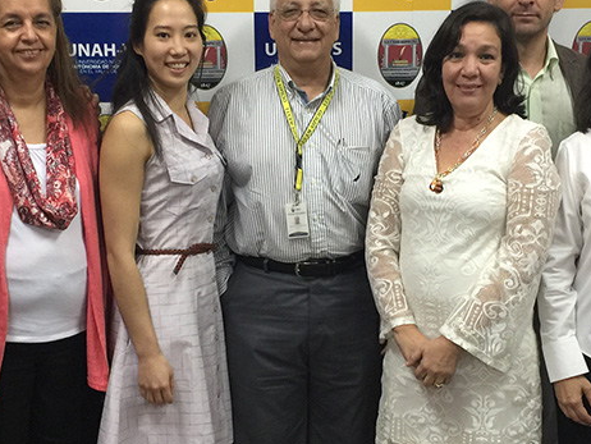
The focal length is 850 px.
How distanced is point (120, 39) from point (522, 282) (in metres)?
1.47

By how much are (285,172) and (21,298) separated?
776 millimetres

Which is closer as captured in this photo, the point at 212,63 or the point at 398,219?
the point at 398,219

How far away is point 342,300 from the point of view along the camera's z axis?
2404 mm

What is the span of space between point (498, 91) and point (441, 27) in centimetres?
23

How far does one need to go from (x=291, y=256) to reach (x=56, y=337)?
666mm

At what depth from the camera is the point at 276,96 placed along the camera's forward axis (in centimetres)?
245

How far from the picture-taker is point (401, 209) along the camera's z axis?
7.46 feet

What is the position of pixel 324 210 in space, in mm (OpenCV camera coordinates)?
(81, -31, 2367)

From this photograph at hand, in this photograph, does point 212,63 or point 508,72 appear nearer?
point 508,72

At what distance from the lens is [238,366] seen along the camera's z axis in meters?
2.44

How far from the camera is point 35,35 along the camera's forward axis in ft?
6.91

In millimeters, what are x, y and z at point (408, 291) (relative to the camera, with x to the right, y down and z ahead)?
(300, 184, 2240)

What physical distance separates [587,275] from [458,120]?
0.53m

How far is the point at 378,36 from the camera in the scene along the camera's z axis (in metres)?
2.74

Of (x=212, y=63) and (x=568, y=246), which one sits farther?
(x=212, y=63)

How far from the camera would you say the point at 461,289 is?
2150mm

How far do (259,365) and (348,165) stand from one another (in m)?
0.62

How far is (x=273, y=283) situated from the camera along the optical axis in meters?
2.41

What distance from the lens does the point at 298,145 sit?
238cm

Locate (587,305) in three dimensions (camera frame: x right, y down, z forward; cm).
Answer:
(73, 21, 211)
